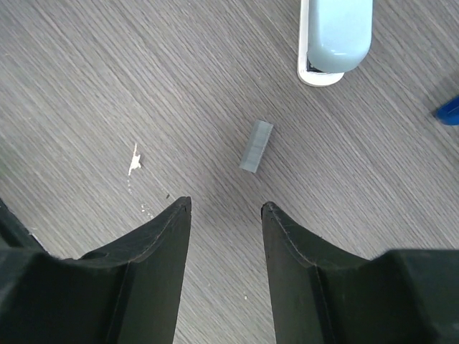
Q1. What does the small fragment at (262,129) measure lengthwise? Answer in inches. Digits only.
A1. 1.4

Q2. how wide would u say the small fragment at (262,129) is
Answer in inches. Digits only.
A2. 0.5

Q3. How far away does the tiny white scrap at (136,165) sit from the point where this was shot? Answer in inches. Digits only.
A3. 7.9

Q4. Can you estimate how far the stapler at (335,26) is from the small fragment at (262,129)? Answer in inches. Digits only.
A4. 3.0

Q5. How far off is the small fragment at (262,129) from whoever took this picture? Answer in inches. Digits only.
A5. 7.5

